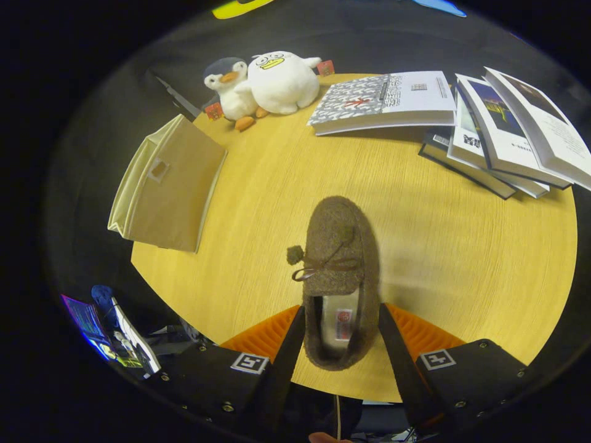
Point 264,158 lies at roughly 38.3 cm from the camera.
Looking through the camera, the round light-wood counter at 465,247 is about 19.4 cm away.
The camera is separated from point 298,223 by 30.7 cm.
From where the picture was taken, the bow at 320,266 is about 19.9 cm away.
Between point 229,319 and point 444,99, the one lying at greater depth is point 229,319.
